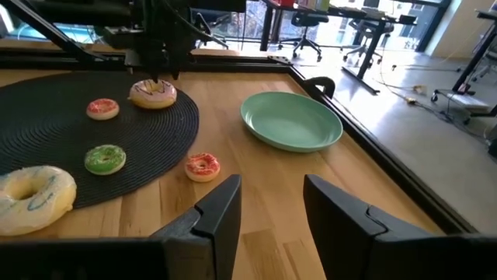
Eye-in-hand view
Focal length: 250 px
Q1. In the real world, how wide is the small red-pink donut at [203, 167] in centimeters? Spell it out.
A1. five centimetres

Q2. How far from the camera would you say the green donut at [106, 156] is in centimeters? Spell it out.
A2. thirty-three centimetres

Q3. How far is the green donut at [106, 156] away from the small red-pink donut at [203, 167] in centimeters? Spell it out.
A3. thirteen centimetres

